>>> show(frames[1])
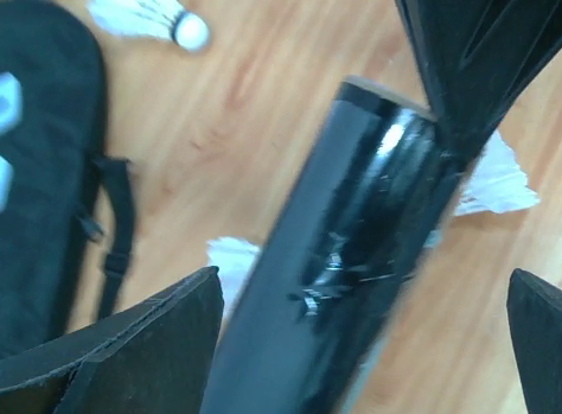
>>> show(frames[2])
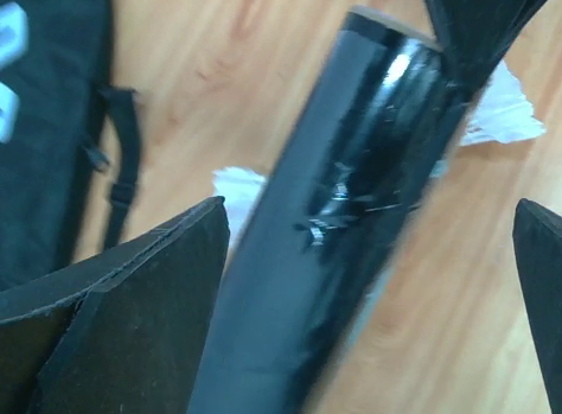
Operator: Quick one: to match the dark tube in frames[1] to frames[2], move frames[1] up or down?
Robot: Up
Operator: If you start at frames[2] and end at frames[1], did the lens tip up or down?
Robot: Up
